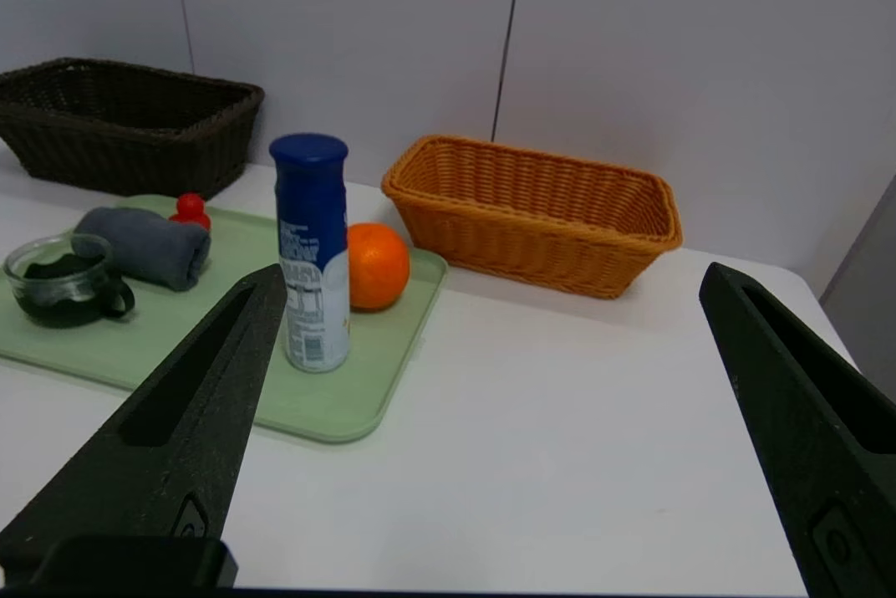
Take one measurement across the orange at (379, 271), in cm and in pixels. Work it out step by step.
Actual size: about 7.5 cm
Edges: (377, 224), (381, 309)
Size in the image = sqrt((381 - 377)^2 + (309 - 224)^2) = 85 px
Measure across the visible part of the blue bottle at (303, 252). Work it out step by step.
Actual size: about 4.5 cm
Edges: (279, 253), (347, 252)
Size in the image = sqrt((347 - 279)^2 + (253 - 252)^2) = 68 px
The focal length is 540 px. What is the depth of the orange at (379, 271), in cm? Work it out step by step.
Depth = focal length * actual size / size in the image = 540 * 7.5 / 85 = 47.6 cm
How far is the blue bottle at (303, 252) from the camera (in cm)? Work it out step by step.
Depth = focal length * actual size / size in the image = 540 * 4.5 / 68 = 35.7 cm
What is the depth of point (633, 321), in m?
0.533
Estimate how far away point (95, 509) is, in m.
0.063
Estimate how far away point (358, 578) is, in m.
0.301
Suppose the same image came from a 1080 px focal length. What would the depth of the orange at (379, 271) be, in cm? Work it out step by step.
Depth = focal length * actual size / size in the image = 1080 * 7.5 / 85 = 95.3 cm
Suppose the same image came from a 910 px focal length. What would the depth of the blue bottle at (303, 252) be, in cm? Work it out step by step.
Depth = focal length * actual size / size in the image = 910 * 4.5 / 68 = 60.2 cm
